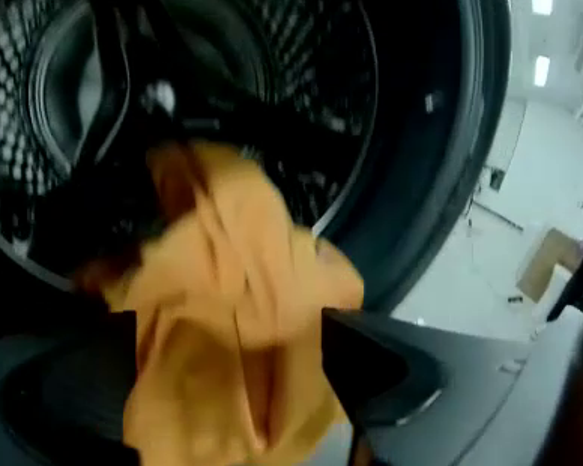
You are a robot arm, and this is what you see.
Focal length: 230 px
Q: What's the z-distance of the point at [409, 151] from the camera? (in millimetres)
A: 194 millimetres
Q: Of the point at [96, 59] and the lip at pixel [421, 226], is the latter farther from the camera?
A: no
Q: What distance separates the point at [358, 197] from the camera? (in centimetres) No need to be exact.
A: 24 centimetres
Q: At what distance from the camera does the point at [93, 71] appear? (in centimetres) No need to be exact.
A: 24 centimetres
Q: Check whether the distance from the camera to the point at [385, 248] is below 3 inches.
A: no
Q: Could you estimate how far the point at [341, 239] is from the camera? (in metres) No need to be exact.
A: 0.25 metres
